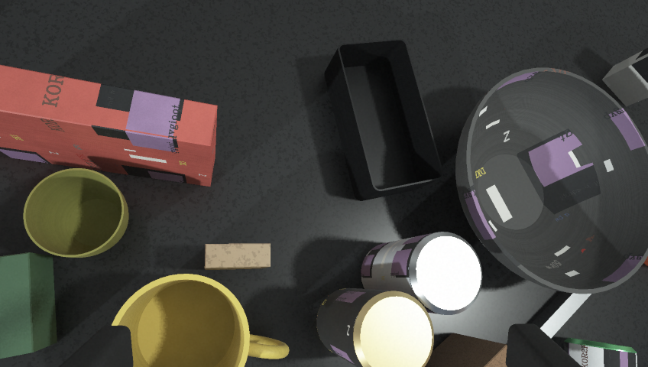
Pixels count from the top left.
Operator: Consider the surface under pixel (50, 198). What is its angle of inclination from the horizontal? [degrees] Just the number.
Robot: 82
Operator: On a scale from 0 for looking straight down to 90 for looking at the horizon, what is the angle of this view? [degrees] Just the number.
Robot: 19
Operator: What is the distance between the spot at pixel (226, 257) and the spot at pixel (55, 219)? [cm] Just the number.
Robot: 15.6
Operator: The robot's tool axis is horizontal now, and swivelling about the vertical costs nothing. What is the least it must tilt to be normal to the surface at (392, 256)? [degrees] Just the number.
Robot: 0
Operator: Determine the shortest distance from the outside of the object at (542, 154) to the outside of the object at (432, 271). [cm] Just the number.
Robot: 4.0
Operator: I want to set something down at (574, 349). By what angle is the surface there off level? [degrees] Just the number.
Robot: 90
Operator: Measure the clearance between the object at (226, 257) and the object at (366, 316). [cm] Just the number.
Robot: 7.0
